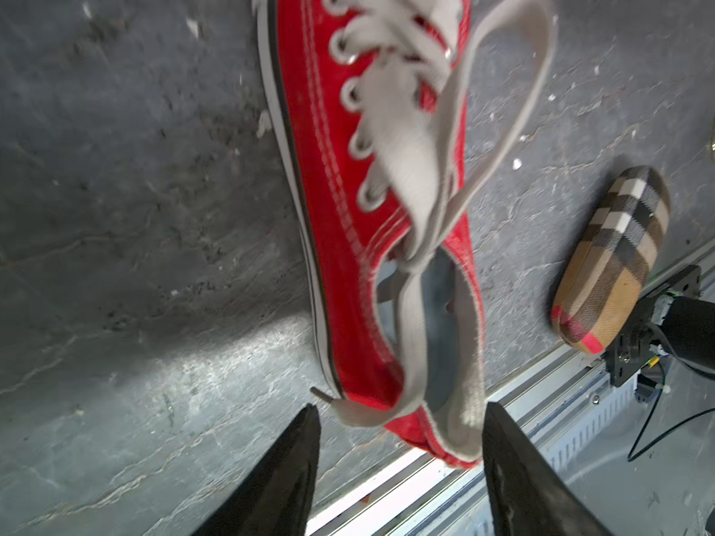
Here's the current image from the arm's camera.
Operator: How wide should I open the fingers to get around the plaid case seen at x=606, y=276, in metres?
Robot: approx. 0.061 metres
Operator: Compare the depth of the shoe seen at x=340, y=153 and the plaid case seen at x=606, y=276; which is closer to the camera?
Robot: the shoe
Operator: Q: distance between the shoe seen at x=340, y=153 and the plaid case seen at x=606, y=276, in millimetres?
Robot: approx. 227 millimetres
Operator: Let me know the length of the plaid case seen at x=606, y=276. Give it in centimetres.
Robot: approx. 15.4 centimetres
